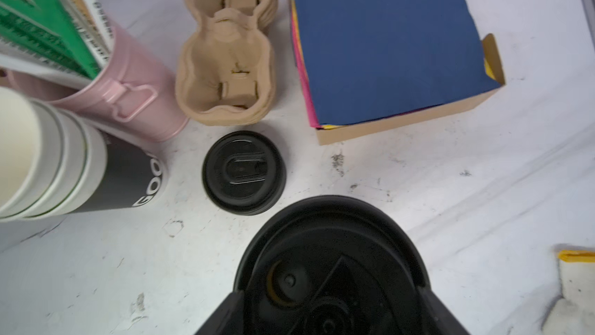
### Is the black lid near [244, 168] more than 4 cm wide? Answer in JSON.
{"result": true}

### Is the black lid down or up from the brown pulp two-cup carrier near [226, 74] as it appears in the image? Answer in JSON.
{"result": "down"}

